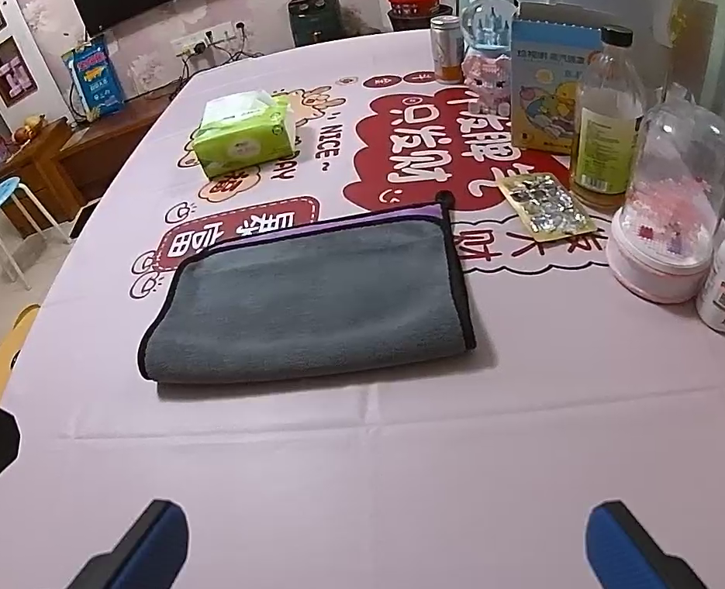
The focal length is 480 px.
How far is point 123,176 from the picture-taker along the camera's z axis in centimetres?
76.0

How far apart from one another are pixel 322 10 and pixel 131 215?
5.365 ft

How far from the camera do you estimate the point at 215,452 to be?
1.192ft

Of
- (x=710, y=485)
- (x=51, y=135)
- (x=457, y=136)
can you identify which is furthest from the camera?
(x=51, y=135)

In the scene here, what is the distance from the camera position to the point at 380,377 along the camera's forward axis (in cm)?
38.3

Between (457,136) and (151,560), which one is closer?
(151,560)

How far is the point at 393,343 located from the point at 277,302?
0.441 ft

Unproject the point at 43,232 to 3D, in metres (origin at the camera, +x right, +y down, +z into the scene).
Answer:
(-1.858, -0.431, 2.315)

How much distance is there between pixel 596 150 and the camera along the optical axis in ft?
1.398

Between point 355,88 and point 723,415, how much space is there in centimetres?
73.3

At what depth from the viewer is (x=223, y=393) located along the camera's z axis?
40.1cm

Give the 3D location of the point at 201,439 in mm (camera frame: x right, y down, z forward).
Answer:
(-138, 120, 374)

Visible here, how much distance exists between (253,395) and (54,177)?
2.494 metres

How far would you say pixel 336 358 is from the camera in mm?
382

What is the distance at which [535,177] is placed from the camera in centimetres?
51.9

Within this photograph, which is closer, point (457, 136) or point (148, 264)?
point (148, 264)

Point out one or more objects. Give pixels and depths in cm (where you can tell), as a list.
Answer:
- glass dome [672,205]
- blister pack [544,203]: 48.3 cm

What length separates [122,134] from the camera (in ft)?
6.832
